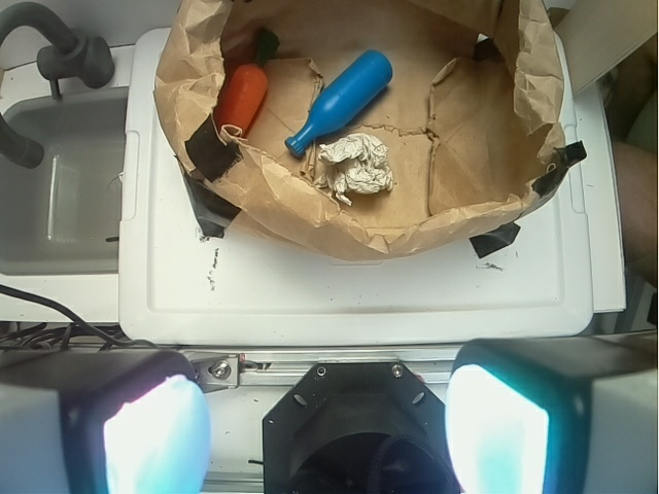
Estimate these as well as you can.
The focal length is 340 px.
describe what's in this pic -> An open brown paper bag holding a blue bottle, an orange carrot-like toy and a crumpled whitish wad sits on a white board next to a grey sink, with the gripper at the bottom of the view.
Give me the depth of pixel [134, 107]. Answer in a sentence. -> That's 309 millimetres.
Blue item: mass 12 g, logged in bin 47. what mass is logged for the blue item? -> The blue item's logged mass is 12 g.
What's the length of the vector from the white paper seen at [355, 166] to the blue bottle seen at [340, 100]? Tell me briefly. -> 60 millimetres or so.
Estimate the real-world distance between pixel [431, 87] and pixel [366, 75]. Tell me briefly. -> roughly 59 millimetres
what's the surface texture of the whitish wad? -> crumpled and wrinkled
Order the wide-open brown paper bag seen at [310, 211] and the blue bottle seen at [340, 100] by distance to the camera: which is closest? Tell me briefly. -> Should be the wide-open brown paper bag.
